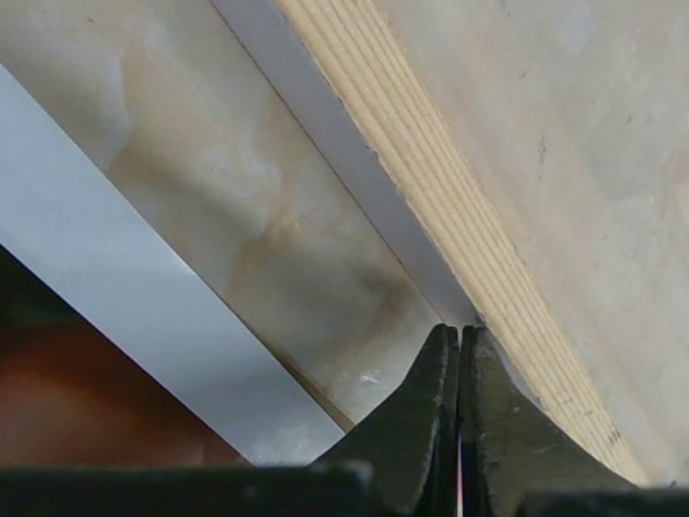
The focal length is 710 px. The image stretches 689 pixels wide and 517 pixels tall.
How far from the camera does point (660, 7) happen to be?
0.570 ft

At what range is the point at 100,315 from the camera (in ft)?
0.38

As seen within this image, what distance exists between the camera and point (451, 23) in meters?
0.14

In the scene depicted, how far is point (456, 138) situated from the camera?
0.15 meters

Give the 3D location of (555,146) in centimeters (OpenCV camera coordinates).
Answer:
(5.1, -2.7, 16.6)

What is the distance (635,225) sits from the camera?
0.633 ft

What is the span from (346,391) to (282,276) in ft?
0.10

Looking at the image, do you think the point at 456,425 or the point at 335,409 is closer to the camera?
the point at 456,425

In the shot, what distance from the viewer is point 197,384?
12.6 centimetres

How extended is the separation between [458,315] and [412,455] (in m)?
0.07

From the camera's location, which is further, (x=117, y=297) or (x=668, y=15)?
(x=668, y=15)

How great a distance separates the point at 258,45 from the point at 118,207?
0.04 m

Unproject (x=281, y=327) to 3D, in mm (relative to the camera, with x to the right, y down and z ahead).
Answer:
(-11, 13, 139)

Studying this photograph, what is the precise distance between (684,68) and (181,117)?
0.465ft

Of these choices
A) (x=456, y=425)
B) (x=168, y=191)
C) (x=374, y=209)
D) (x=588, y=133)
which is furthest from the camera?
(x=588, y=133)

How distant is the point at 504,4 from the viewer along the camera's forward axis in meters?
0.15

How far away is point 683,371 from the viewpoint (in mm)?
232

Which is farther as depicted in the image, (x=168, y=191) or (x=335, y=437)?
(x=335, y=437)

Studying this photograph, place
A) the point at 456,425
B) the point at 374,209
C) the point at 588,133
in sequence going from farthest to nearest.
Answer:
the point at 588,133 → the point at 374,209 → the point at 456,425

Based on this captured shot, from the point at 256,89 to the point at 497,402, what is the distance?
0.07m

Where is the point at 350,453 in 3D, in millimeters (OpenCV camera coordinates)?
(1, 23, 83)

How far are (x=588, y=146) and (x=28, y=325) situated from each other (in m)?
0.13

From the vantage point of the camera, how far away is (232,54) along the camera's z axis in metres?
0.12
